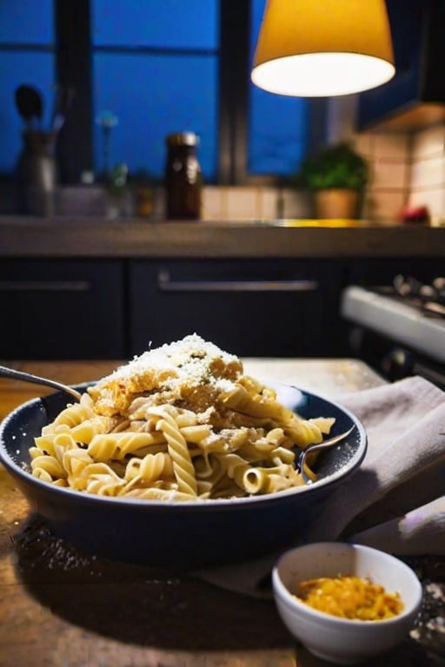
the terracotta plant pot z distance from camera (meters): 1.82
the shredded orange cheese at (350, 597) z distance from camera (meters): 0.65
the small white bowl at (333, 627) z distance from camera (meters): 0.63
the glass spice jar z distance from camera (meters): 1.69
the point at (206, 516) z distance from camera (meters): 0.67
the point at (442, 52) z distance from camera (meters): 1.51
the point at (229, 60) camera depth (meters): 1.87
